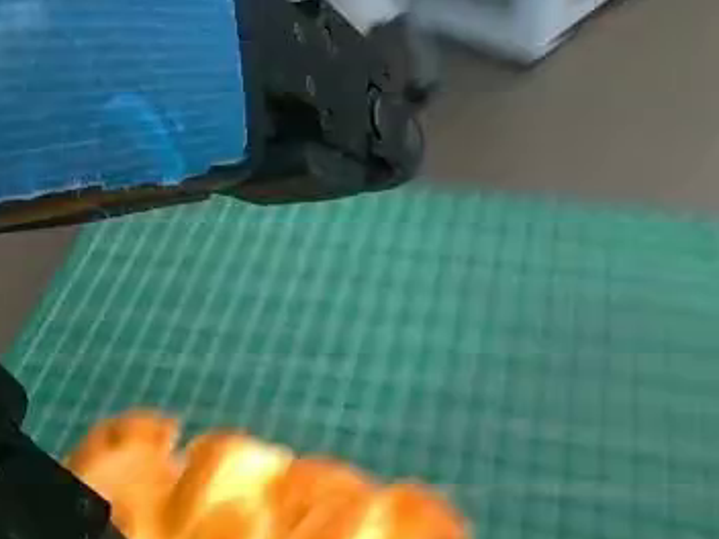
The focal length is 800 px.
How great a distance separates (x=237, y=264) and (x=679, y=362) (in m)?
0.161

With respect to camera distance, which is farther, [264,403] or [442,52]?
[442,52]

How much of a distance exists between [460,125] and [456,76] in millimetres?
130

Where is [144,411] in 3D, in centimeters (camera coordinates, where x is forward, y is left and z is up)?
(26.7, 7.4, -4.9)

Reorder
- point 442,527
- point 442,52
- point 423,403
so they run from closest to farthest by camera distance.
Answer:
point 442,527
point 423,403
point 442,52

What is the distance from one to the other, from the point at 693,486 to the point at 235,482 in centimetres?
13.9

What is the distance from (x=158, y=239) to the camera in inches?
12.84

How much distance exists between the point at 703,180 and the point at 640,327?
0.989m

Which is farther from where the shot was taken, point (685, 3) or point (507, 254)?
point (685, 3)

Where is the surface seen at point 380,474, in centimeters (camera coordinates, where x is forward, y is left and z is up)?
(25.1, -0.6, -6.4)

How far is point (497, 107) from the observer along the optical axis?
1.321 meters

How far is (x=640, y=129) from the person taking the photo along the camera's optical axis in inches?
50.06

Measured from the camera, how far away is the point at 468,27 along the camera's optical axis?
1452mm

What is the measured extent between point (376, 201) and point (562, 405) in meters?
0.117

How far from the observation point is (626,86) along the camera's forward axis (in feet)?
4.413

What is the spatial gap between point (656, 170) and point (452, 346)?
1.015m

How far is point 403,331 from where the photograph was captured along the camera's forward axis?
29.0cm

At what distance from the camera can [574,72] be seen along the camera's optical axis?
137.8 centimetres

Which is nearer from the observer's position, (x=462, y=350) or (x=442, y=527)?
(x=442, y=527)

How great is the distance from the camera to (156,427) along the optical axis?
213 millimetres

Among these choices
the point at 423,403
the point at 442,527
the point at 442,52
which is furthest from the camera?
the point at 442,52

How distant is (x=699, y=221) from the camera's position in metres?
0.328

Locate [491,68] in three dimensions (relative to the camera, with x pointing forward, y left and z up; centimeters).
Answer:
(139.8, -21.7, 33.7)
